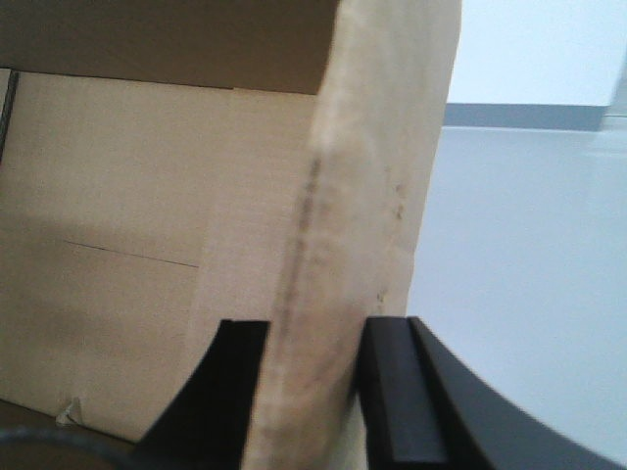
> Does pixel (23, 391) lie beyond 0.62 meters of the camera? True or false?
False.
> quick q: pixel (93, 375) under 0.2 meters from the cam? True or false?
False.
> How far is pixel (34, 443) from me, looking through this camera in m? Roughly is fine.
About 0.33 meters.
